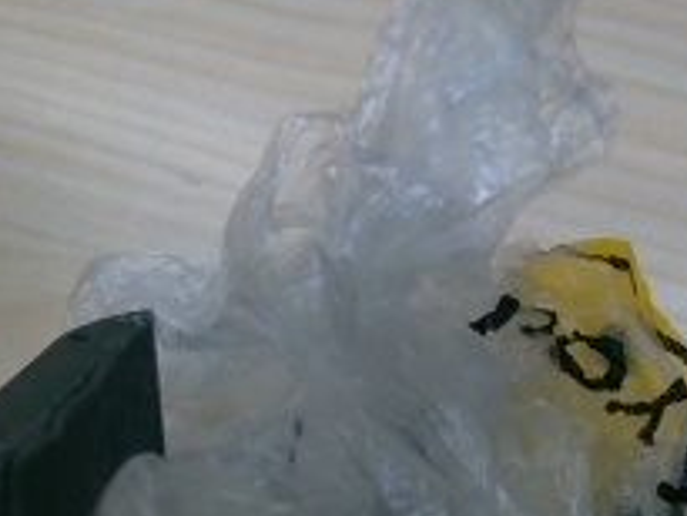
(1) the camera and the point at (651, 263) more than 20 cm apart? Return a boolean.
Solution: false
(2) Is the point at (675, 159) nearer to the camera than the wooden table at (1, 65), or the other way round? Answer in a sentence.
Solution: Depth-wise, of the wooden table at (1, 65) and the point at (675, 159), the nearer is the point at (675, 159).
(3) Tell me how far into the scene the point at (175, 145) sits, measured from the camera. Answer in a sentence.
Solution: From where the picture was taken, the point at (175, 145) is about 17.4 cm away.
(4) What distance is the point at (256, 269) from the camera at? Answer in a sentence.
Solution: The range from the camera to the point at (256, 269) is 12.4 cm.
